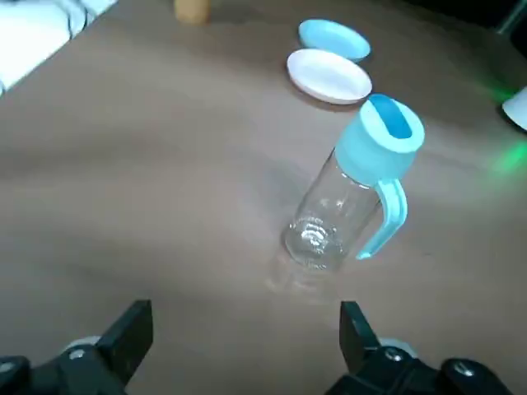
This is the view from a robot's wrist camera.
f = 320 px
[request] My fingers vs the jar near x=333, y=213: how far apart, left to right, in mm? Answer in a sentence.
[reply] To be in line with the jar near x=333, y=213, the fingertips should slide 75 millimeters right.
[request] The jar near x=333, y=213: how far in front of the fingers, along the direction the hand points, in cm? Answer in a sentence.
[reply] The jar near x=333, y=213 lies ahead of the gripper tips, along the gripper axis, by 17.3 centimeters.
